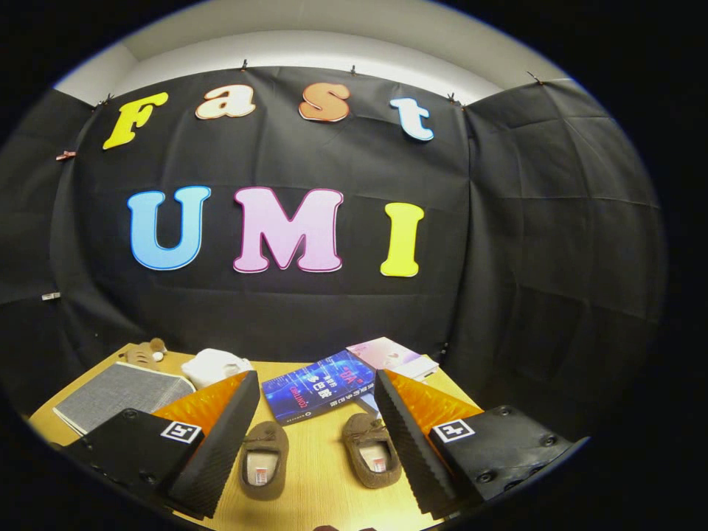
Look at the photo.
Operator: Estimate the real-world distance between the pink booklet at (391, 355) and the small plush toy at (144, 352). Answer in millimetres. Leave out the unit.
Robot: 773
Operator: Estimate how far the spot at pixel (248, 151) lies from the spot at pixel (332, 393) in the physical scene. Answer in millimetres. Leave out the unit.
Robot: 884
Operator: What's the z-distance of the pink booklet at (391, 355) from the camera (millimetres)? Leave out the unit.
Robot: 645
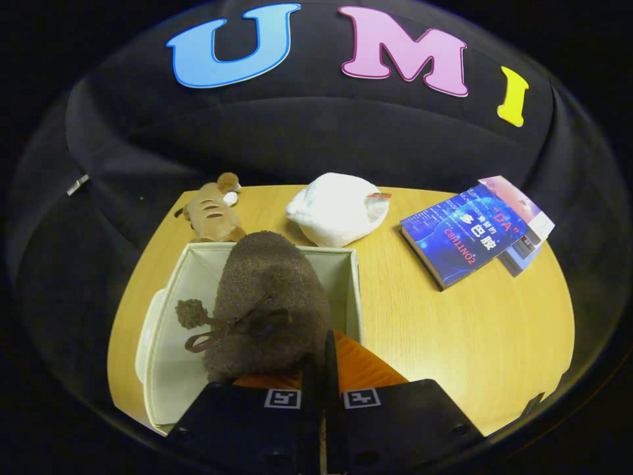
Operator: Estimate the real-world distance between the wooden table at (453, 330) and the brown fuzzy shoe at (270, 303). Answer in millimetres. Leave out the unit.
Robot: 332
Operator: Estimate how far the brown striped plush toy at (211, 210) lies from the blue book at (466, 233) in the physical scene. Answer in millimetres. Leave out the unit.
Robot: 520
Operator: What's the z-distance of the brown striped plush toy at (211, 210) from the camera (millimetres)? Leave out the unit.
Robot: 415
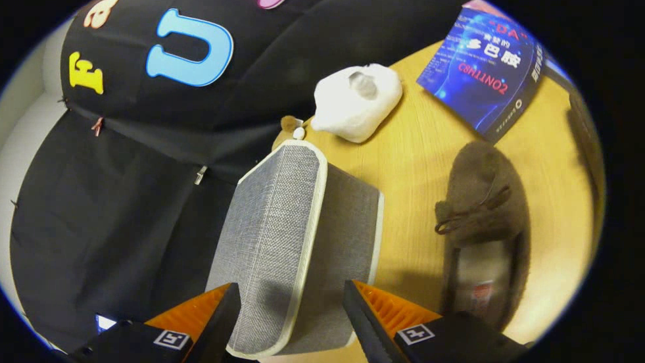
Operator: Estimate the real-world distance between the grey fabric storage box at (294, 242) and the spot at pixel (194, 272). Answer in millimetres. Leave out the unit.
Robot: 921
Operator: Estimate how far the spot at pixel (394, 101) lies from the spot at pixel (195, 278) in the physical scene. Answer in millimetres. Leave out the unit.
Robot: 1059
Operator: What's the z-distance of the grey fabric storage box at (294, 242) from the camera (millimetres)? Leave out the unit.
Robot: 172
